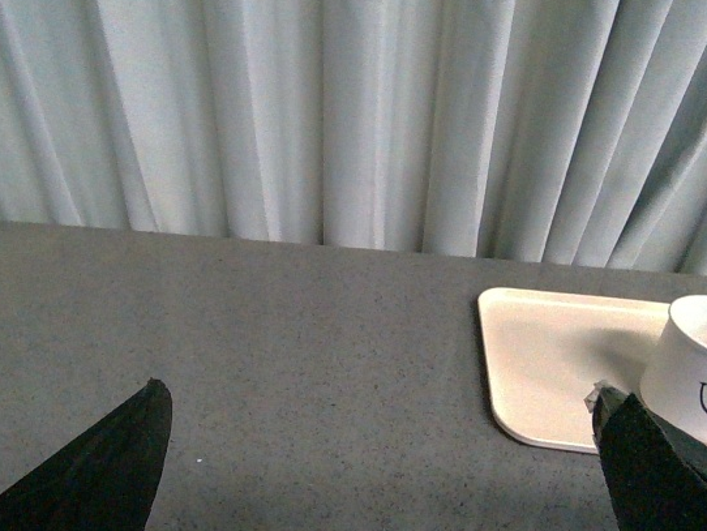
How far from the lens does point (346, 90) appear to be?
0.58m

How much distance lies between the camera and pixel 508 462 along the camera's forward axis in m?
0.39

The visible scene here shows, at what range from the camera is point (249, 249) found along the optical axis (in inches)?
27.50

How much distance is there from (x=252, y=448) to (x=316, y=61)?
0.43 meters

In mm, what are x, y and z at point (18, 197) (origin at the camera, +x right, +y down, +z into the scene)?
(-476, -97, 721)

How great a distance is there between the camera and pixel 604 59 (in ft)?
1.80

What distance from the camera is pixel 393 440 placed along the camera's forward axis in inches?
15.87

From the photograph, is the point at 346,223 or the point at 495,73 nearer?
the point at 495,73

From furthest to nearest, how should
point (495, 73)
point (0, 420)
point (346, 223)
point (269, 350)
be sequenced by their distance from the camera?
1. point (346, 223)
2. point (495, 73)
3. point (269, 350)
4. point (0, 420)

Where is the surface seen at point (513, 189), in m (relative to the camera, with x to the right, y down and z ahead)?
(0.196, -0.092, 0.652)

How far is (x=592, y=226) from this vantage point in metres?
0.66

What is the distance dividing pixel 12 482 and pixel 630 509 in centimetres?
40.7

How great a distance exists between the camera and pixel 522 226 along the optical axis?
2.162 feet

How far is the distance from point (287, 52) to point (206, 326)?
0.32 m

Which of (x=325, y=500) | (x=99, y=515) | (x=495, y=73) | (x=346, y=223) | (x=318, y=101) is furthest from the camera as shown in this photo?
(x=346, y=223)

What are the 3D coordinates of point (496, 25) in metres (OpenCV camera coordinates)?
(0.138, -0.231, 0.518)

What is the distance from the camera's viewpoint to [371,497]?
1.169 feet

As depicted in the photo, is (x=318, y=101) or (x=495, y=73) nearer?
(x=495, y=73)

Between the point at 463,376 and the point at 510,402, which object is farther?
the point at 463,376

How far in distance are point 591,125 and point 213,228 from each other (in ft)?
1.60

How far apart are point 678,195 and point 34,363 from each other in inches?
28.63

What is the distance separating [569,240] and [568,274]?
4.2 cm

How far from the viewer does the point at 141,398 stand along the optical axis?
8.8 cm
